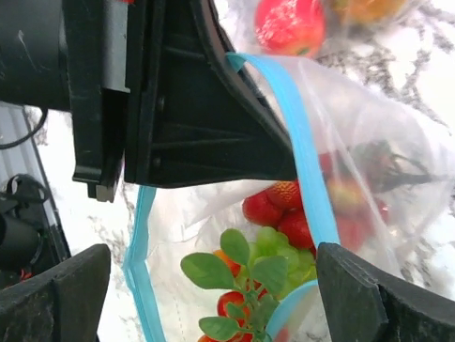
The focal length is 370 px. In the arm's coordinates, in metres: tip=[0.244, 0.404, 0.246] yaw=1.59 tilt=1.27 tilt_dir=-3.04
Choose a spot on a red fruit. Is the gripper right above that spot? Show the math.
Red fruit: at (289, 14)
Going straight down, the gripper lands at: (257, 287)
Error right in the picture ~ 0.036 m
Error up in the picture ~ 0.280 m
Picture right, in the arm's axes = (cos(yaw), sin(yaw)) = (cos(1.59), sin(1.59)) = (-0.019, 1.000)
Picture up, in the arm's axes = (-sin(yaw), cos(yaw)) = (-1.000, -0.019)
Move = error right * picture right + error up * picture up = 0.036 * (-0.019, 1.000) + 0.280 * (-1.000, -0.019) = (-0.281, 0.031) m
Goal = tip + move = (0.244, 0.404) + (-0.281, 0.031) = (-0.037, 0.435) m
Distance to move = sqrt((-0.281)**2 + 0.031**2) = 0.283 m
Lined up (within 0.02 m)? 0.283 >= 0.02, so no
